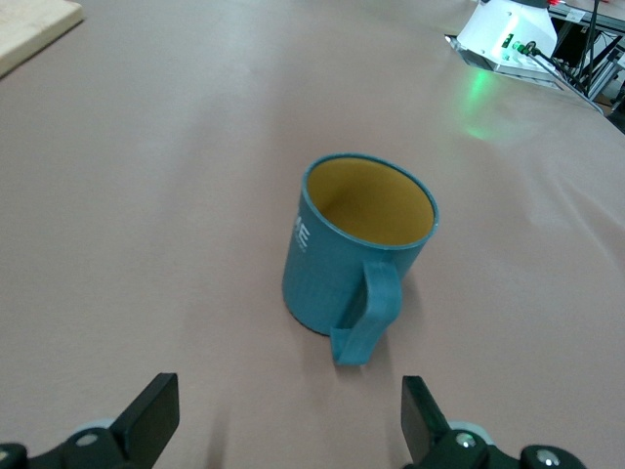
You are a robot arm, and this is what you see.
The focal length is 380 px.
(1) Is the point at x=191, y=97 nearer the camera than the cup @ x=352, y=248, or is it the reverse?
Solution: The cup @ x=352, y=248
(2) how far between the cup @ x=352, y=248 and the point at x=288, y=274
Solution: 6.7 cm
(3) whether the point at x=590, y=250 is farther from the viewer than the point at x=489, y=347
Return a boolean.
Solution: True
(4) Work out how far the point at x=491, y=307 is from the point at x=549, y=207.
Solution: 20.6 cm
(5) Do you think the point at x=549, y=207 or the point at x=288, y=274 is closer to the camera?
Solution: The point at x=288, y=274
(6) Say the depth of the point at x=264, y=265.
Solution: 28.4 cm
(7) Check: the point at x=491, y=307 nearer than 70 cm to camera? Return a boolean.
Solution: True
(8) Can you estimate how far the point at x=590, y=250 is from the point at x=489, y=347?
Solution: 20.9 cm
